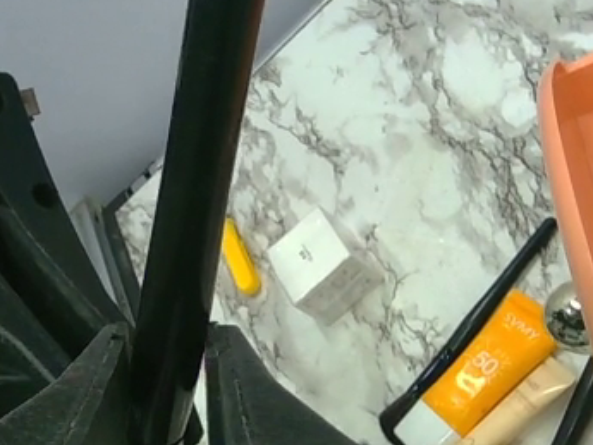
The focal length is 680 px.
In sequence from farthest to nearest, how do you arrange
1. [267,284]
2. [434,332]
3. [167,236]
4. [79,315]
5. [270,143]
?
[270,143] → [267,284] → [434,332] → [79,315] → [167,236]

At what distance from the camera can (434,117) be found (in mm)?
546

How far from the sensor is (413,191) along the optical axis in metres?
0.527

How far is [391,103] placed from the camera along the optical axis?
57.7cm

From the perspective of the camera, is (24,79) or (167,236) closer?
(167,236)

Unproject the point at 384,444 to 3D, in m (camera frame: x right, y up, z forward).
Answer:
(0.057, -0.147, 0.450)

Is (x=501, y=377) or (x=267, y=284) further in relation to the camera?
(x=267, y=284)

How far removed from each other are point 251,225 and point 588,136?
0.367m

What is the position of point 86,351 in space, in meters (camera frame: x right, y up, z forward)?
(-0.038, -0.024, 0.119)

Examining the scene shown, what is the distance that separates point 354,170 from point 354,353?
15.5 centimetres

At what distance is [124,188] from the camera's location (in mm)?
787

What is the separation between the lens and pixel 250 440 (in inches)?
3.24

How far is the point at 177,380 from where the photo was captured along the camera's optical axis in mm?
133

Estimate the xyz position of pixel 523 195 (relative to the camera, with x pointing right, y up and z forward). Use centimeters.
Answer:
(15.0, 1.8, 47.5)

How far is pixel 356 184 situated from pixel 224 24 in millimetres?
465

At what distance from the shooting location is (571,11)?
20.39 inches

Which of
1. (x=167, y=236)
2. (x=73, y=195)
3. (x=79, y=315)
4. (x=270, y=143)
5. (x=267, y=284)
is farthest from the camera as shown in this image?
(x=73, y=195)

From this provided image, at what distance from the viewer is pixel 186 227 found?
0.115 m

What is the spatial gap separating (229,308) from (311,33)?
28.5 centimetres

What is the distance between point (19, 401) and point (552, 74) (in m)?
0.192

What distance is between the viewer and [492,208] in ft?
1.586

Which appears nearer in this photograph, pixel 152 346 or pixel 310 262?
pixel 152 346

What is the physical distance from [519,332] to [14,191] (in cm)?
32.8
